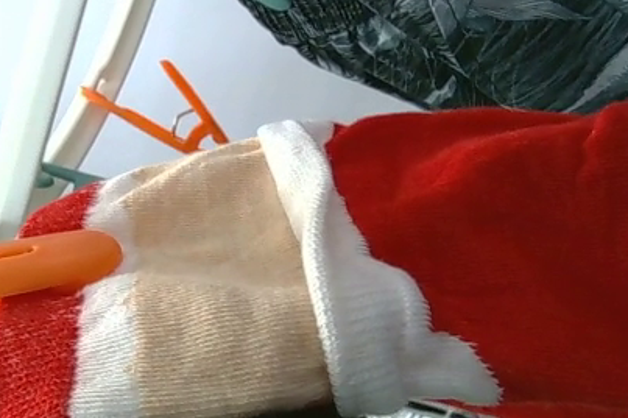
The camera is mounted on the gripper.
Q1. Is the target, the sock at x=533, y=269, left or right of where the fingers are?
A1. right

